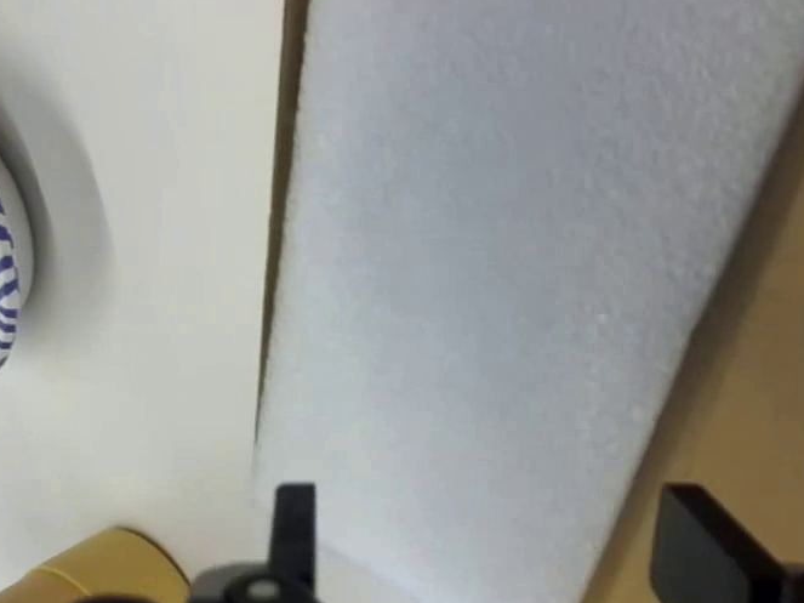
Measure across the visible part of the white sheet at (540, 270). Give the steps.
Actual size: about 12.0 cm
Opposite edges: (293, 163), (690, 335)
Apparent size = sqrt((690 - 293)^2 + (335 - 163)^2) = 433 px
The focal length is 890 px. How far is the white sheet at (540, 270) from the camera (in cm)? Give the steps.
Depth = focal length * actual size / apparent size = 890 * 12.0 / 433 = 24.7 cm
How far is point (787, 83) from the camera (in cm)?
18.8
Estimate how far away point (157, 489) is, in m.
0.435
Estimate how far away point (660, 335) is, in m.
0.224
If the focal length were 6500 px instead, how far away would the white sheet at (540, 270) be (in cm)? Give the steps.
Depth = focal length * actual size / apparent size = 6500 * 12.0 / 433 = 180.1 cm
